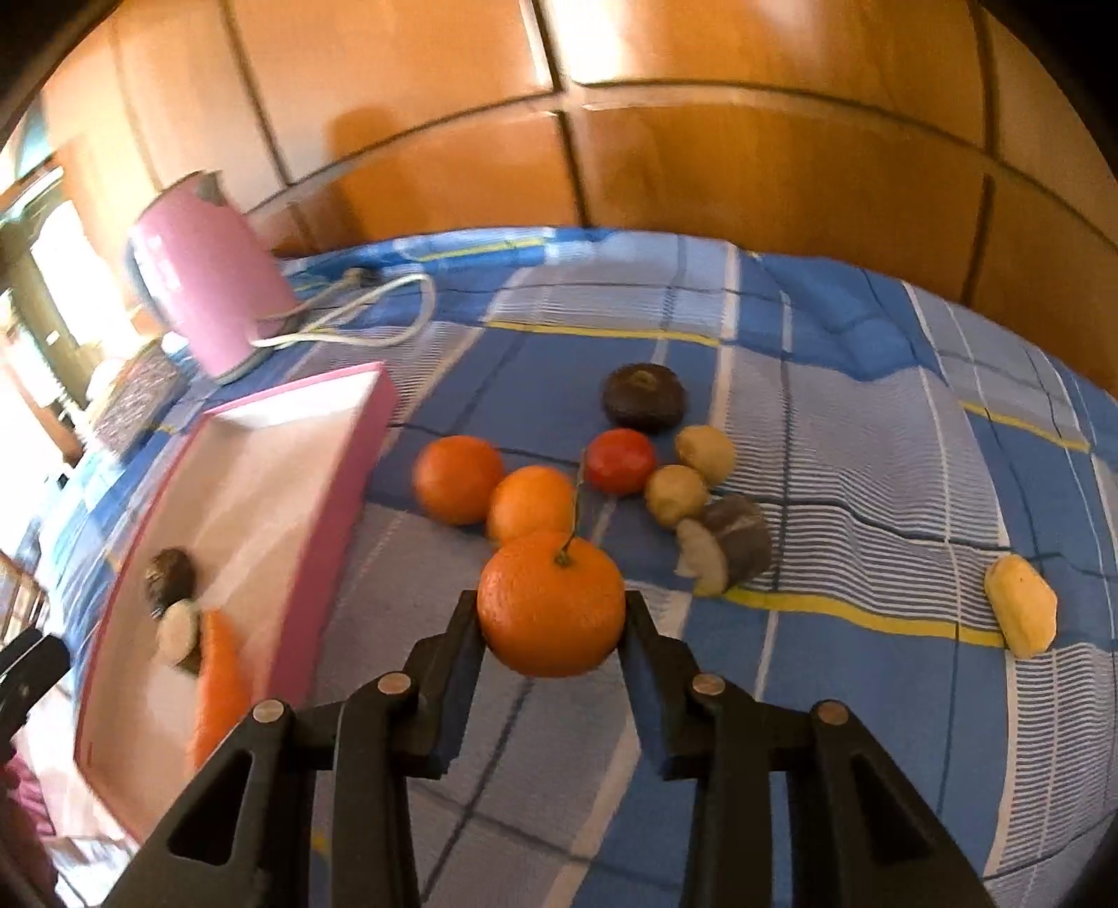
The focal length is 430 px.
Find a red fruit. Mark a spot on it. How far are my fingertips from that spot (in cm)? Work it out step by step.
Where the fingertips would meet: at (554, 605), depth ≈ 12.9 cm
Red fruit: at (620, 459), depth ≈ 17.9 cm
Ahead = object depth - fingertip depth = 17.9 - 12.9 = 5.0 cm
Right of the fingertips ≈ 2.8 cm
Down from the fingertips ≈ -4.8 cm
Distance = √(ahead² + right² + down²) = √(5.0² + 2.8² + (-4.8)²) = 7.5 cm
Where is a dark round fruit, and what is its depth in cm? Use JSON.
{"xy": [643, 397], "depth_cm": 20.0}
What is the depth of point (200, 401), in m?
0.377
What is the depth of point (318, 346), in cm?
34.9
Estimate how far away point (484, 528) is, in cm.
19.1
